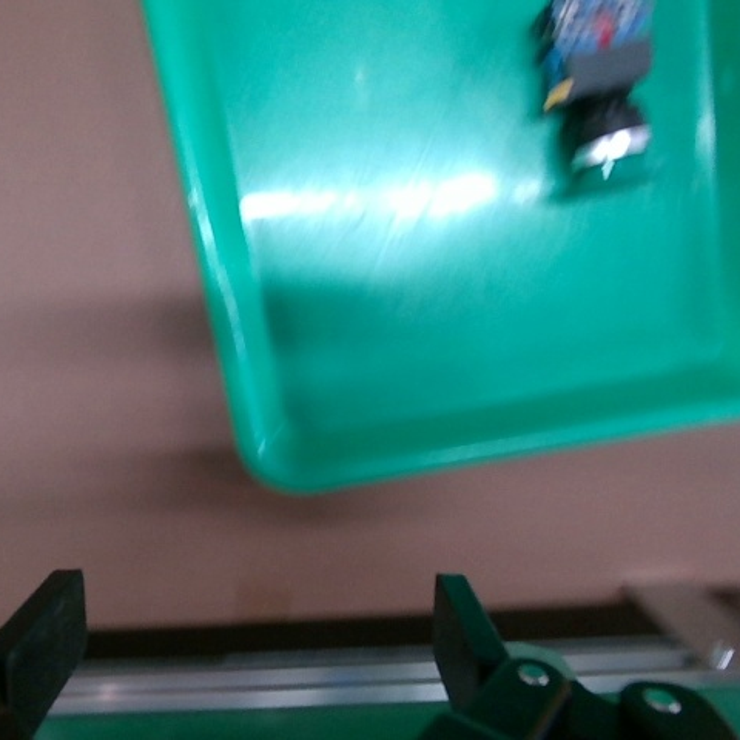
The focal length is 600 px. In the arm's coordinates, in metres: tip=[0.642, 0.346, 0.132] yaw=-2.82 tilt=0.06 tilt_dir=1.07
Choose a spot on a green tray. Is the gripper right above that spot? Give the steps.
Green tray: at (424, 309)
Where the gripper would land: (290, 461)
Error right in the image ~ 0.064 m
Error up in the image ~ 0.068 m
Image right, in the arm's axes = (cos(yaw), sin(yaw)) = (cos(-2.82), sin(-2.82)) = (-0.949, -0.316)
Image up, in the arm's axes = (-sin(yaw), cos(yaw)) = (0.316, -0.949)
Move = error right * image right + error up * image up = 0.064 * (-0.949, -0.316) + 0.068 * (0.316, -0.949) = (-0.039, -0.085) m
Target = tip + move = (0.642, 0.346) + (-0.039, -0.085) = (0.603, 0.261) m
Length of the move = sqrt((-0.039)**2 + (-0.085)**2) = 0.094 m
Lined up (within 0.02 m)? 0.094 >= 0.02, so no
